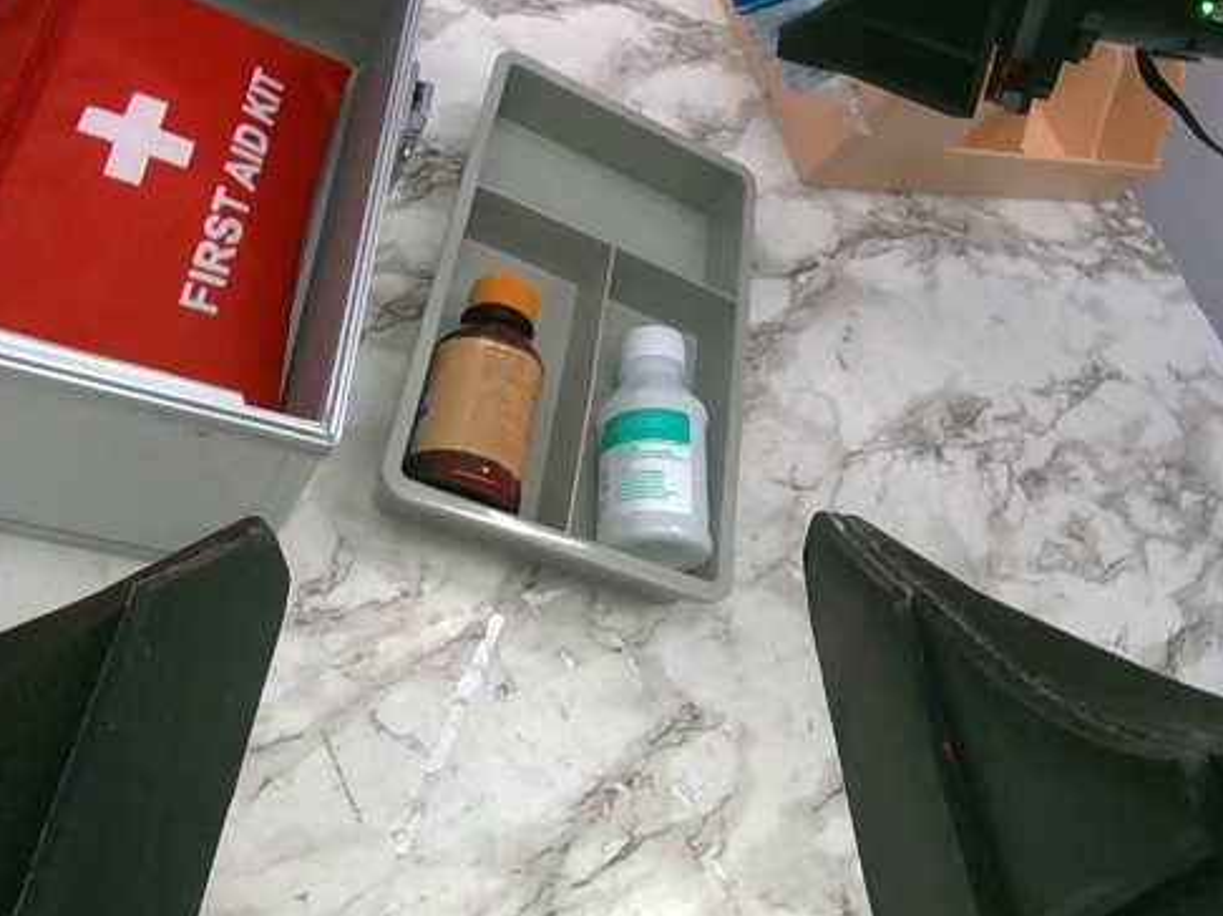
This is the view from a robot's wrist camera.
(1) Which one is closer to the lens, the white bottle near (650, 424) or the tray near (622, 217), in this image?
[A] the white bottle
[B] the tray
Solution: [A] the white bottle
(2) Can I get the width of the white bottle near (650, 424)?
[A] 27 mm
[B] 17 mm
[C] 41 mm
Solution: [C] 41 mm
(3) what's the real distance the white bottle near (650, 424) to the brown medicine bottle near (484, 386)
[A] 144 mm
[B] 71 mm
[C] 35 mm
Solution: [B] 71 mm
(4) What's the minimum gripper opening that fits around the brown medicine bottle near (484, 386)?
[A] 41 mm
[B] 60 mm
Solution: [A] 41 mm
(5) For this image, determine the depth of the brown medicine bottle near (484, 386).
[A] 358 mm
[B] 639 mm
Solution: [A] 358 mm
